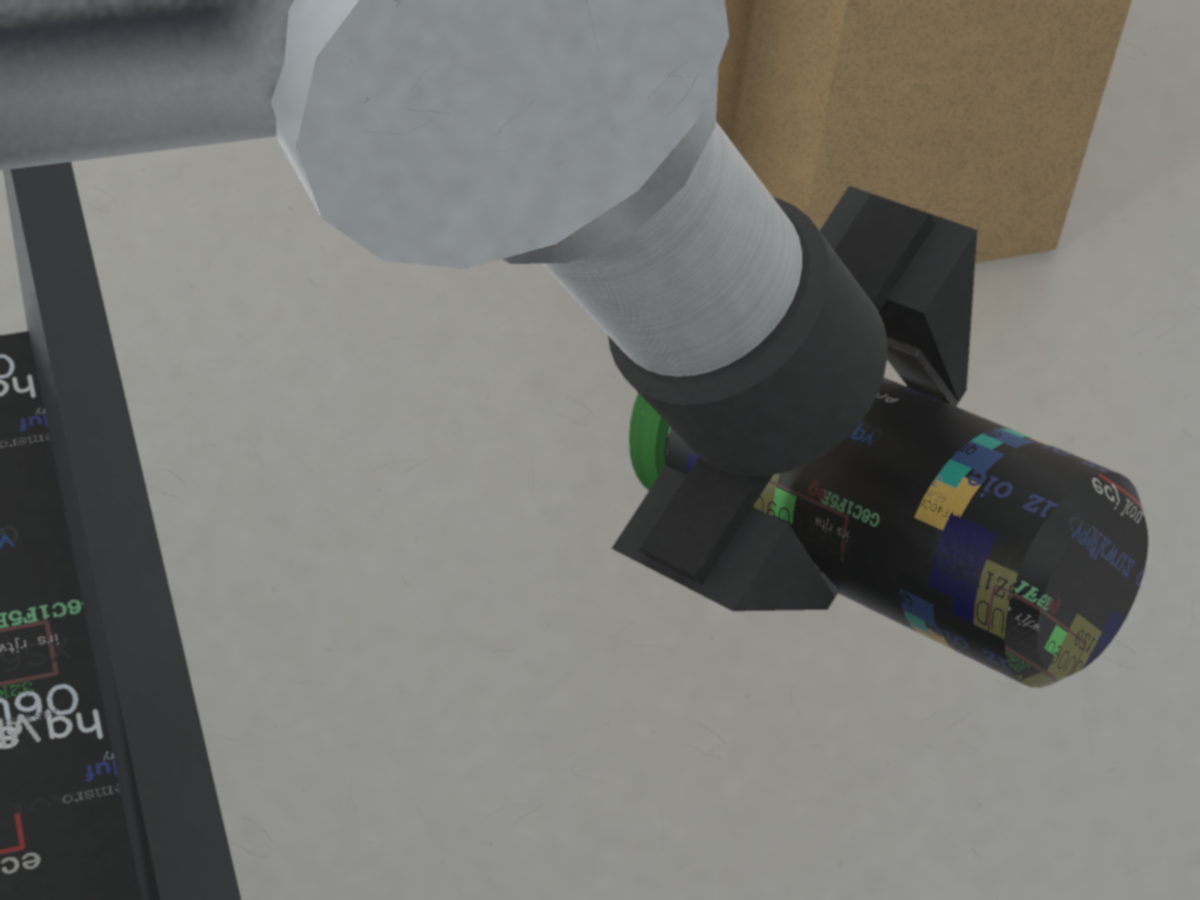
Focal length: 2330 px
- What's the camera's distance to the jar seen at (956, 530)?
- 62.0cm
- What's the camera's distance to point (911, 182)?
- 205.7cm
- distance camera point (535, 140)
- 46.3cm
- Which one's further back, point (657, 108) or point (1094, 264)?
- point (1094, 264)
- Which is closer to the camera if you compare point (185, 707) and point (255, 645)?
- point (185, 707)
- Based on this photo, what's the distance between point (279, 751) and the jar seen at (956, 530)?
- 120.2cm
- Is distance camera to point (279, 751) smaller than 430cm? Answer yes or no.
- yes
